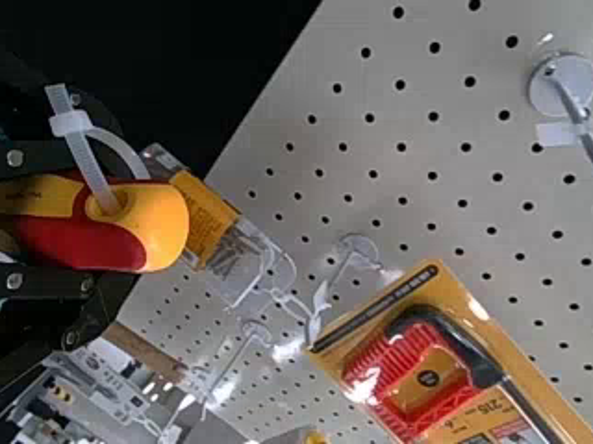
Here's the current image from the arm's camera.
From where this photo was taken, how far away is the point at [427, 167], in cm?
around 26.7 centimeters
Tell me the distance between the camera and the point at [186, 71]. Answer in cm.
around 33.2 centimeters
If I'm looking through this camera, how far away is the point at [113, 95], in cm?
around 37.7 centimeters
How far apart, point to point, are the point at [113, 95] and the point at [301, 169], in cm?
around 20.2 centimeters
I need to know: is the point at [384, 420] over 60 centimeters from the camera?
no
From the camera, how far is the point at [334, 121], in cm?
around 27.4 centimeters
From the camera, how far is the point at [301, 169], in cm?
around 30.4 centimeters
